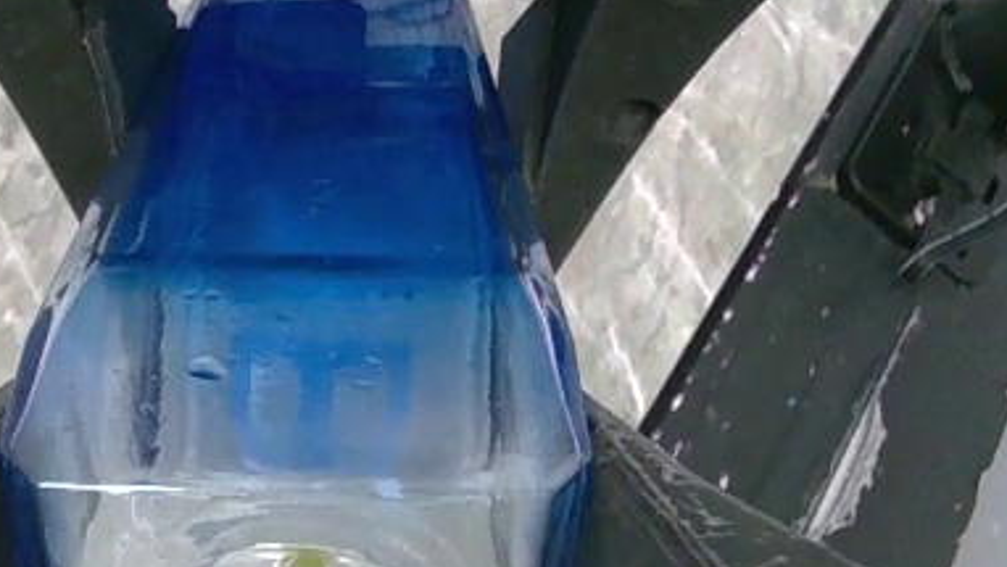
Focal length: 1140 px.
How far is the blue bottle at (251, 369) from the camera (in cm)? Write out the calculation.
Real size ~ 5.6 cm
Edge pixels: (25, 359), (576, 385)
Size in the image = sqrt((576 - 25)**2 + (385 - 359)**2) = 552 px
Depth = focal length * real size / size in the image = 1140 * 5.6 / 552 = 11.6 cm
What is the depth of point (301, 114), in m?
0.150
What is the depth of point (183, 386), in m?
0.113
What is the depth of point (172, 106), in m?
0.153
